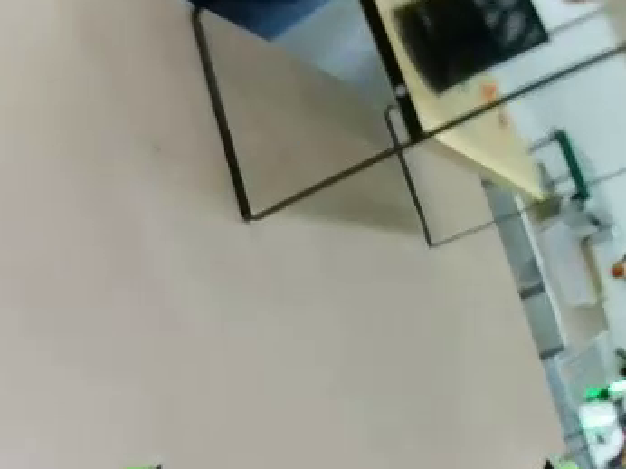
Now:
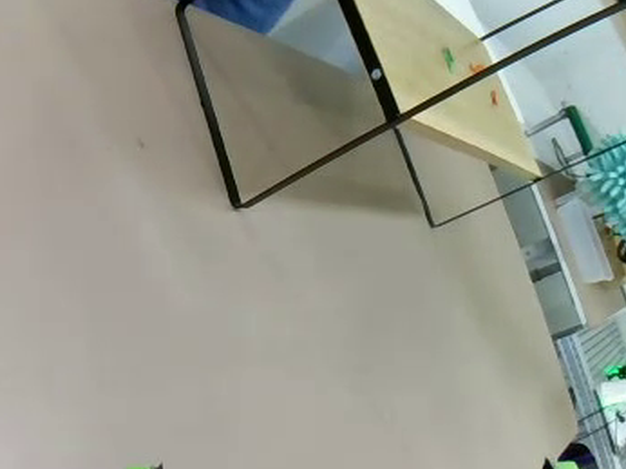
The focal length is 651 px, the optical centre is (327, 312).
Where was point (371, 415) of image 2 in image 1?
[373, 432]
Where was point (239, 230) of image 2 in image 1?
[247, 242]
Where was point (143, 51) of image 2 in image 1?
[161, 56]
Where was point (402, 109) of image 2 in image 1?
[425, 128]
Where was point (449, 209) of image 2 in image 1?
[447, 230]
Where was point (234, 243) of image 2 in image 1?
[241, 254]
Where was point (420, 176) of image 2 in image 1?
[421, 198]
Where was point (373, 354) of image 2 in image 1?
[375, 371]
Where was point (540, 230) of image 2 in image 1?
[525, 252]
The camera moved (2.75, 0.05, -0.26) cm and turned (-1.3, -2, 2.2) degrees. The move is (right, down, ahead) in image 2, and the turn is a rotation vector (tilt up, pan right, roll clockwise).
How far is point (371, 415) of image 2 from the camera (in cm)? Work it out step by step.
Same point in image 1: (373, 432)
Lens distortion: small
Corrected for the turn = (373, 432) rotated by (1.3, 2, -2.2) degrees = (400, 415)
Shift in x = 400 − 371 = 29 px
Pixels from centre = 400 − 327 = 73 px
Depth = (focal length × move right − pixels from centre × move ahead) / shift = (651 × 2.75 − 73 × (-0.26)) / 29 = (1790.25 − (-18.98)) / 29 = 1809.23 / 29 = 62.4 cm
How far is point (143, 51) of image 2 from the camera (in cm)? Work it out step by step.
Same point in image 1: (161, 56)
Lens distortion: too large to triangulate
Depth ≈ 53.7 cm
